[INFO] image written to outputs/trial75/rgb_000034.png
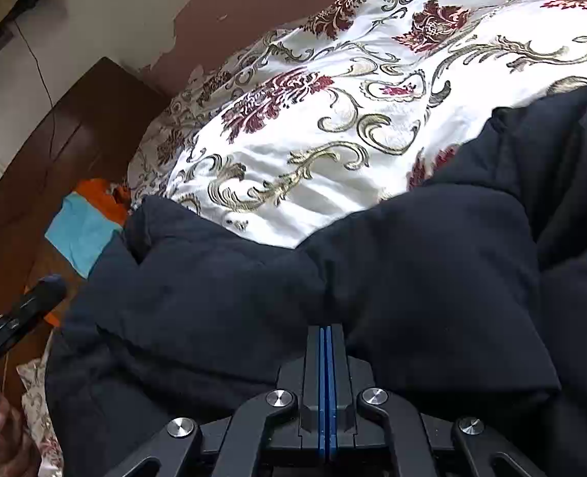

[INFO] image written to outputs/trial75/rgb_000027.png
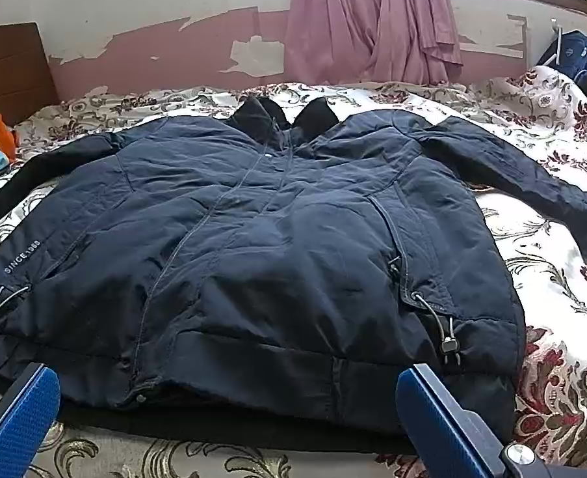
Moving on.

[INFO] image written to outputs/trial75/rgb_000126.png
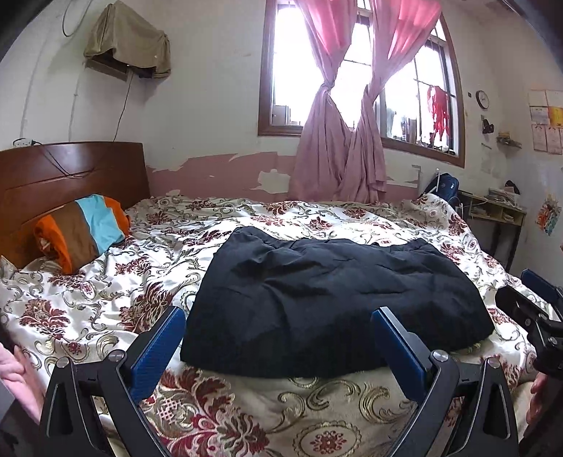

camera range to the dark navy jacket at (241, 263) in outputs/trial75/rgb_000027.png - 0.25 meters
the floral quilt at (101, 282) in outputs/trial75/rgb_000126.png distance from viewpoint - 0.49 meters
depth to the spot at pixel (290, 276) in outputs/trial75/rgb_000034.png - 0.13 meters
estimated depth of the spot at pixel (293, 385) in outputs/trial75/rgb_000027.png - 0.20 meters
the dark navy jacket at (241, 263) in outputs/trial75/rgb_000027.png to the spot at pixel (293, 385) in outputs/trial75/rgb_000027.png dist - 0.08 meters
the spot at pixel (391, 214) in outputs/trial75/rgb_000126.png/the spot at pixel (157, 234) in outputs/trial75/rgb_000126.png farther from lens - the spot at pixel (391, 214) in outputs/trial75/rgb_000126.png
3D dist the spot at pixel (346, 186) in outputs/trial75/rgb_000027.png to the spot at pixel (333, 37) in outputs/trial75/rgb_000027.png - 1.17 meters
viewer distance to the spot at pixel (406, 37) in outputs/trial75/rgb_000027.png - 1.34 meters
